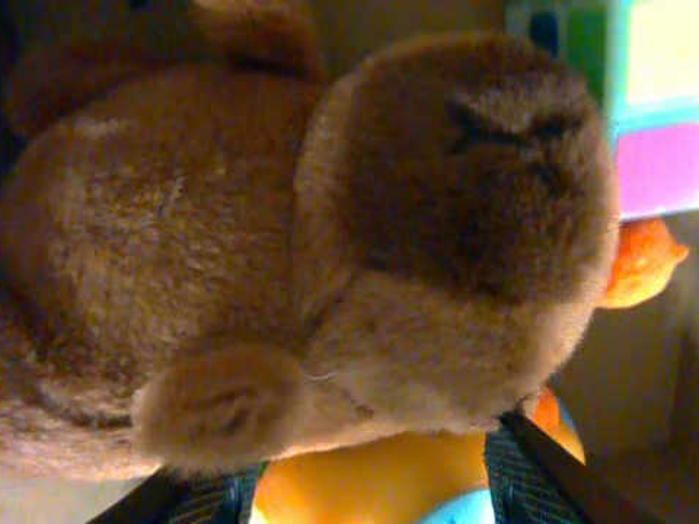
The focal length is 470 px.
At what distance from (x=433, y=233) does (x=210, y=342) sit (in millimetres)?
41

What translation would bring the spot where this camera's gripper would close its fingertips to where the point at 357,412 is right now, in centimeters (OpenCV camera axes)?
(-0.3, -0.7, -1.2)

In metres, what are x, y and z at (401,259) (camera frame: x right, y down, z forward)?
(0.009, 0.000, 0.077)

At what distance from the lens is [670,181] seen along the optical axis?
0.077m

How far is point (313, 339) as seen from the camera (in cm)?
8.0

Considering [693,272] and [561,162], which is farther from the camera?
[693,272]

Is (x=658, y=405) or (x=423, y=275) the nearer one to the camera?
(x=423, y=275)

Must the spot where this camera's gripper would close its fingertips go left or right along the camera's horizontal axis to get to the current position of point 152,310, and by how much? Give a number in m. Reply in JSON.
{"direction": "left", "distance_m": 0.037}

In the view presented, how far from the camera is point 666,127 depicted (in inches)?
2.89

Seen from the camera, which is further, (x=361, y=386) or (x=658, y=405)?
(x=658, y=405)

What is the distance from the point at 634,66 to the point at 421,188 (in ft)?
0.125

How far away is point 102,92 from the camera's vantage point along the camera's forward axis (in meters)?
0.096

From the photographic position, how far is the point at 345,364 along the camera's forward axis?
0.079m

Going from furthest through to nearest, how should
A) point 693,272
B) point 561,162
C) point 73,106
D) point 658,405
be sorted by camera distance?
point 658,405
point 693,272
point 73,106
point 561,162

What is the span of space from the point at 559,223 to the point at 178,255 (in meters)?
0.062

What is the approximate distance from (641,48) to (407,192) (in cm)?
4.2

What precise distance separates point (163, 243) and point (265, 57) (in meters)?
0.044

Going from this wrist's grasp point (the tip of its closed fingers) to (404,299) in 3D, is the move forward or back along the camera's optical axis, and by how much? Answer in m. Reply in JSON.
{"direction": "back", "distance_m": 0.018}

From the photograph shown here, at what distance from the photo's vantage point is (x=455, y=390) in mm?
78

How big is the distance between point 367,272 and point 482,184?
0.076 ft

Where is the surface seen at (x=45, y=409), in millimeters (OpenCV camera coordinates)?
(-52, 25, 84)

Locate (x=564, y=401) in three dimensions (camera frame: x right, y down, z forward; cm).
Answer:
(7.7, 5.0, 16.5)

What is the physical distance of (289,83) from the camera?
0.301ft

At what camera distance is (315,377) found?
3.16 inches

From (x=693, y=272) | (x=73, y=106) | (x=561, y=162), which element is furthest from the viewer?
(x=693, y=272)

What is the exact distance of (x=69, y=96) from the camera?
97 millimetres

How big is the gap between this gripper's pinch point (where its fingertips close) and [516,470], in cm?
3.0
